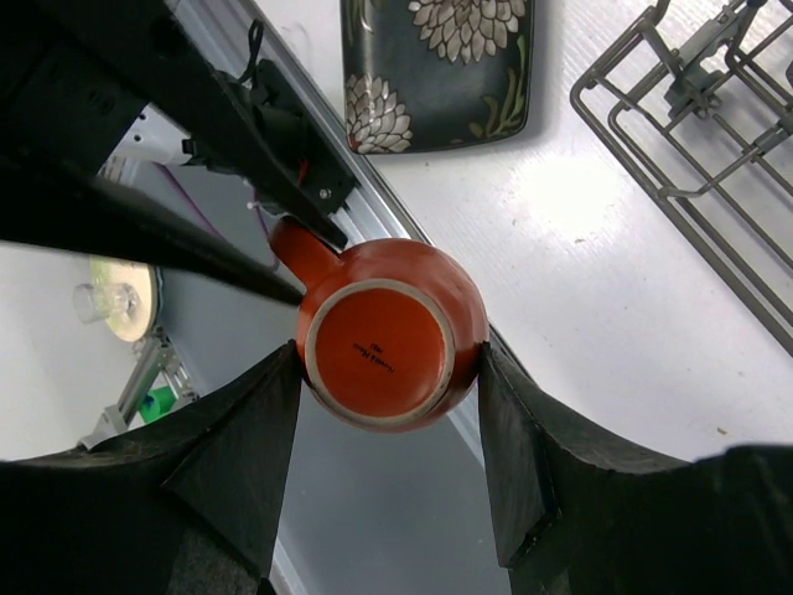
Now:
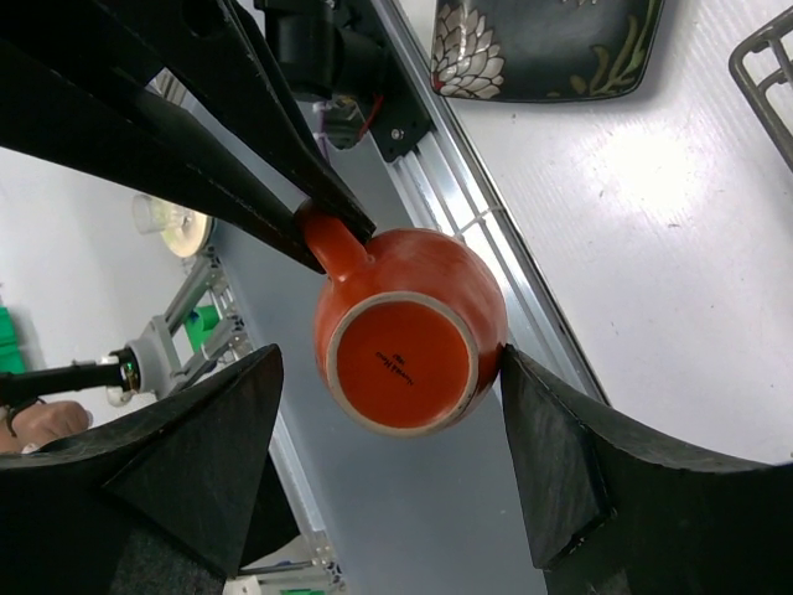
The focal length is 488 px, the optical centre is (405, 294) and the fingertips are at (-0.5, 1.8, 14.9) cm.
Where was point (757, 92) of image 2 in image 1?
[598, 119]
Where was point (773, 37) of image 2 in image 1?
[598, 76]
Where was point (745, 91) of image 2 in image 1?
[587, 120]
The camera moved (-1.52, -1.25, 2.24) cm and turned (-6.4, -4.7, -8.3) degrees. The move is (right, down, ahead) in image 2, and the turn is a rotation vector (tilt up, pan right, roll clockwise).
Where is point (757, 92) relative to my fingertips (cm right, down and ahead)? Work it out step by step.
Match in image 1: (598, 119)
Lens distortion: small
With the camera's turn undone = (598, 119) rotated by (6.4, 4.7, 8.3) degrees = (686, 82)
Shift in x = 686 - 757 = -71 px
Pixels from centre = 686 - 405 = 281 px
Depth = (focal length × move right - pixels from centre × move ahead) / shift = (488 × (-1.52) - 281 × 2.24) / (-71) = (-741.76 - 629.44) / (-71) = -1371.2 / (-71) = 19.3 cm
Right of the camera ≈ 14.1 cm
Down from the camera ≈ -8.1 cm
Offset = (right, down, depth) - fingertips = (14.1, -8.1, 19.3) - (-0.5, 1.8, 14.9) = (14.6, -9.9, 4.4) cm
Between the fingers? no
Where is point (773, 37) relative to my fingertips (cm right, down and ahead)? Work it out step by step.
Match in image 1: (598, 76)
Lens distortion: small
With the camera's turn undone = (598, 76) rotated by (6.4, 4.7, 8.3) degrees = (696, 33)
Shift in x = 696 - 773 = -77 px
Pixels from centre = 696 - 405 = 291 px
Depth = (focal length × move right - pixels from centre × move ahead) / shift = (488 × (-1.52) - 291 × 2.24) / (-77) = (-741.76 - 651.84) / (-77) = -1393.6 / (-77) = 18.1 cm
Right of the camera ≈ 13.8 cm
Down from the camera ≈ -9.7 cm
Offset = (right, down, depth) - fingertips = (13.8, -9.7, 18.1) - (-0.5, 1.8, 14.9) = (14.3, -11.5, 3.2) cm
Between the fingers? no
